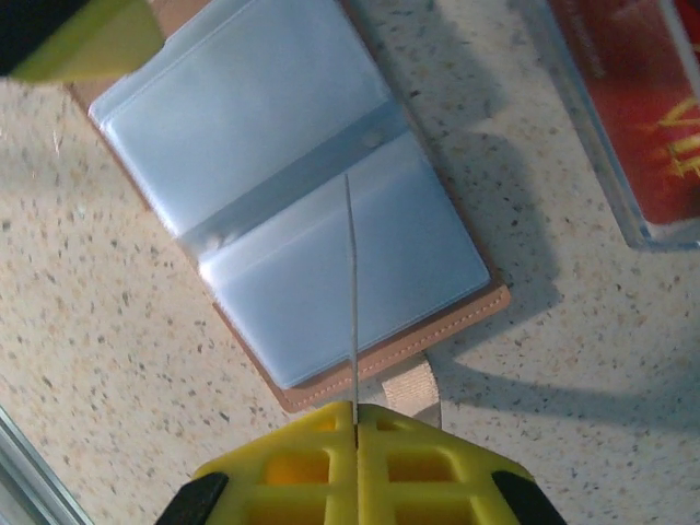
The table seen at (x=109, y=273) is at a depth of 181 millimetres.
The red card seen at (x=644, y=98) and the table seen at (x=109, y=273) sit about 206 millimetres from each other.
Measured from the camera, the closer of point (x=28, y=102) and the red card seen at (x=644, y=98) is the red card seen at (x=644, y=98).
